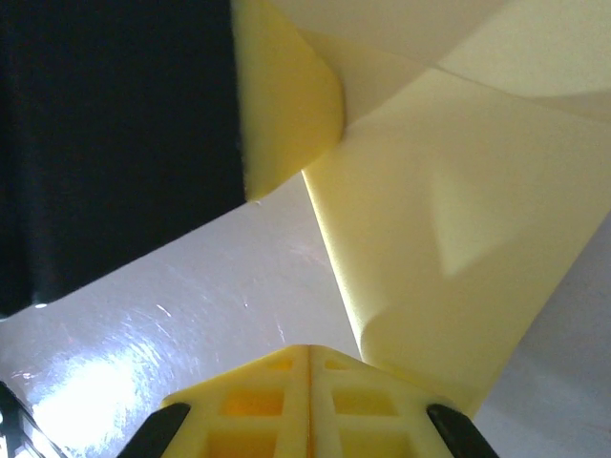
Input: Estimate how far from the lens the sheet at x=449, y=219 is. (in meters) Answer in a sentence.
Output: From the viewpoint of this photo, the sheet at x=449, y=219 is 0.086 meters away.
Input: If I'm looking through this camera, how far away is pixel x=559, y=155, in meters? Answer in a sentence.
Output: In camera coordinates, pixel x=559, y=155 has a depth of 0.072 meters.
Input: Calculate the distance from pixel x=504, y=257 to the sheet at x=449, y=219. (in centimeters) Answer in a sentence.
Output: Pixel x=504, y=257 and the sheet at x=449, y=219 sit about 1.4 centimeters from each other.
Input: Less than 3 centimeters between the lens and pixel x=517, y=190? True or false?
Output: False.
